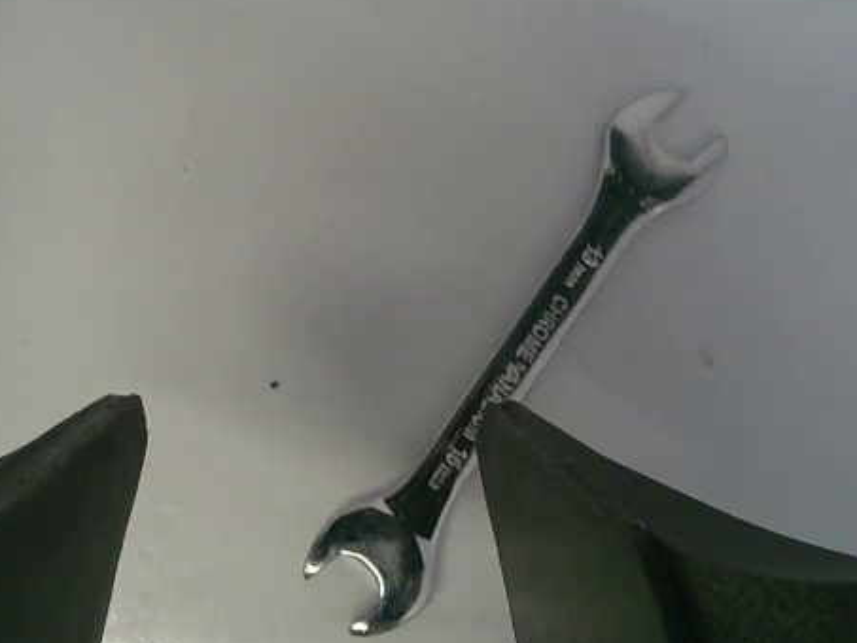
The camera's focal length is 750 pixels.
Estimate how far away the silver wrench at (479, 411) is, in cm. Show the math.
Physical span ≈ 13.0 cm
Edge pixels: (367, 571), (664, 150)
Apparent span = √((664 - 367)² + (571 - 150)²) = 515 px
Depth = focal length · physical span / apparent span = 750 · 13.0 / 515 = 18.9 cm
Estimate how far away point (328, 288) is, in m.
0.20
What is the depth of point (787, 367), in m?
0.18
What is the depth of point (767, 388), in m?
0.18
